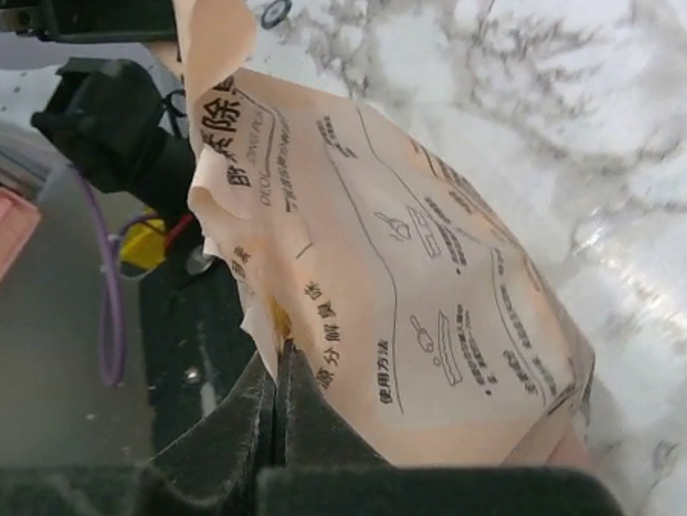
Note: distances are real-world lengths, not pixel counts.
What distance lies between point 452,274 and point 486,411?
0.045 meters

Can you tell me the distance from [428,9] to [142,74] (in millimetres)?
229

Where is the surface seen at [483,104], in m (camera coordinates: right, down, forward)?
(0.091, -0.100, 0.401)

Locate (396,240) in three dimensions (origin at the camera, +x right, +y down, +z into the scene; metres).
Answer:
(0.016, -0.005, 0.186)

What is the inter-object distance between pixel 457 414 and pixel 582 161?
8.57 inches

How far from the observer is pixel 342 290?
15.8 cm

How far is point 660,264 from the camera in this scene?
28.7cm

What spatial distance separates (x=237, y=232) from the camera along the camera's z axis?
0.475ft

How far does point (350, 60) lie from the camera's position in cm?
51.3

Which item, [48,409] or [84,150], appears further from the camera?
[48,409]

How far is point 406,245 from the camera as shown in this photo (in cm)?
18.9

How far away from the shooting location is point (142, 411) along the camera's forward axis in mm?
441

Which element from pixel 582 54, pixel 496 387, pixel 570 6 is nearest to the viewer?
pixel 496 387

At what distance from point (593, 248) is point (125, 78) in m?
0.345

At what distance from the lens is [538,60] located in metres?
0.392

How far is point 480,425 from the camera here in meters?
0.172

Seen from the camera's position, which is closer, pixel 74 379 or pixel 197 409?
pixel 197 409

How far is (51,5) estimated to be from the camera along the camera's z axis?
0.825 ft

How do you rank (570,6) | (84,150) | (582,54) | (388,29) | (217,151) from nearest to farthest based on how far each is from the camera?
(217,151) < (582,54) < (570,6) < (84,150) < (388,29)

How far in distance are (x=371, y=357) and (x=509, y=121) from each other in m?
0.266

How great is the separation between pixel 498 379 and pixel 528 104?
0.243 meters

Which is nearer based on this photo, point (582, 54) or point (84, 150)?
point (582, 54)

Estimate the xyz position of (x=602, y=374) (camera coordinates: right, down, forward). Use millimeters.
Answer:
(117, 53, 277)
